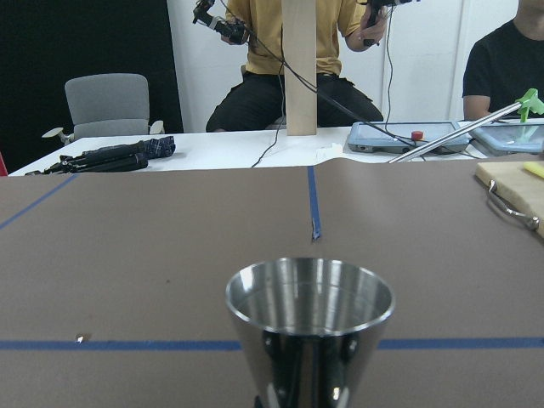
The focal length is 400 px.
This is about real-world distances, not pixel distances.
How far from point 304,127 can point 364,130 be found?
7.55 inches

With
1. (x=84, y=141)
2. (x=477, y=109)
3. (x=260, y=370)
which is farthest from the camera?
(x=477, y=109)

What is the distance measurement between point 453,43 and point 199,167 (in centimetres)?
199.7

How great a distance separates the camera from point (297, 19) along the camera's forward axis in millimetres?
1108

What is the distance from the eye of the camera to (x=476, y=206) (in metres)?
0.481

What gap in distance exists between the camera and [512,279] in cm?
34.7

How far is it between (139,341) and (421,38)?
8.114 feet

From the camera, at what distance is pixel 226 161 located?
1.048 metres

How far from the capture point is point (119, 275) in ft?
1.278

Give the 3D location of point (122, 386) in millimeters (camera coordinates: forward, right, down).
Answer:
(267, -101, 122)

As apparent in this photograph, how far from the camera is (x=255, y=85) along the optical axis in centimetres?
151.9

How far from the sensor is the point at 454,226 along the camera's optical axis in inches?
17.33

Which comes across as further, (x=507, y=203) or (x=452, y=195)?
(x=452, y=195)

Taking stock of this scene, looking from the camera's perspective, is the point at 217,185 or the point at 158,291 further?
the point at 217,185

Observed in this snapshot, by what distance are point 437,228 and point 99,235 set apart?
39.1 cm

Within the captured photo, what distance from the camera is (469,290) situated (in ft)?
1.106

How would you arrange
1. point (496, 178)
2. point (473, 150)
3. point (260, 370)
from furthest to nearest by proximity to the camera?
1. point (473, 150)
2. point (496, 178)
3. point (260, 370)

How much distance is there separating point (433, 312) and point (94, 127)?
7.373 feet

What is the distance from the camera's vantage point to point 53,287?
378mm

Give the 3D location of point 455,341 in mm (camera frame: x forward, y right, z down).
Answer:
(286, 132, 98)

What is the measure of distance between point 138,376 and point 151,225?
0.240m

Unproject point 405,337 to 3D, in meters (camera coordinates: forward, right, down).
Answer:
(0.293, 0.099, 0.097)

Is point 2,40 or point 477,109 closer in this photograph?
point 477,109
